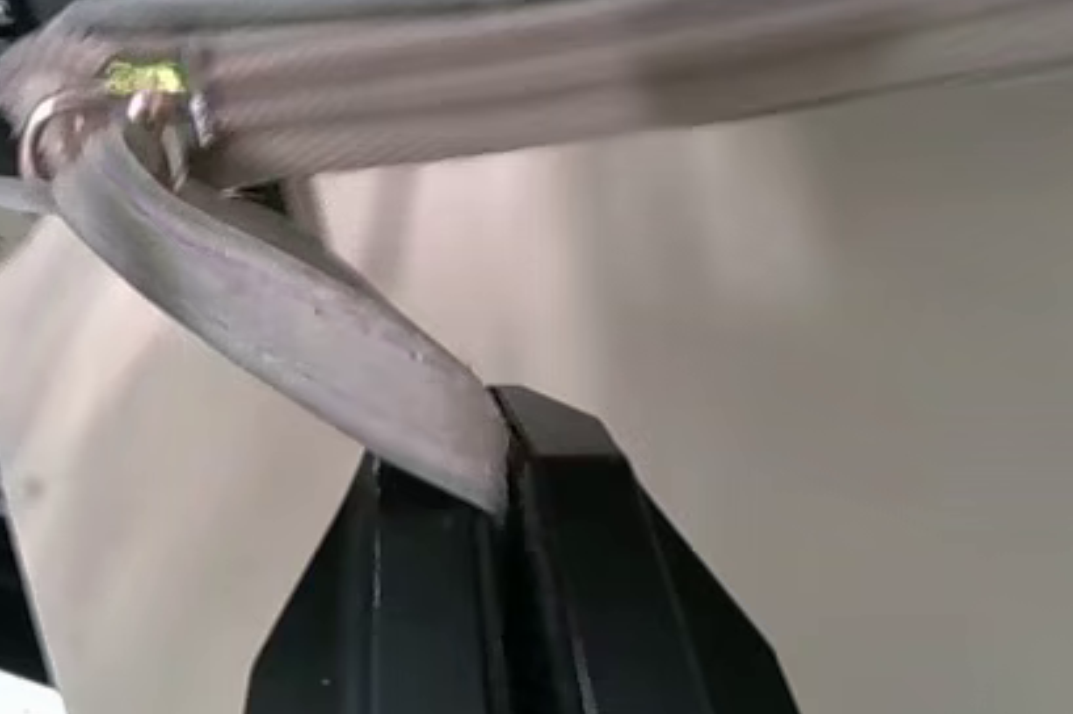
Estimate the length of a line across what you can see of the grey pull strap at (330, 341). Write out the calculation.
Physical size: about 4.2 cm
Edge pixels: (77, 160), (504, 466)
Size in the image = sqrt((504 - 77)^2 + (466 - 160)^2) = 525 px
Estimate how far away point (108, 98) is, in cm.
8.8
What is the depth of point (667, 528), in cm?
7.0
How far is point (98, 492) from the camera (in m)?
0.27
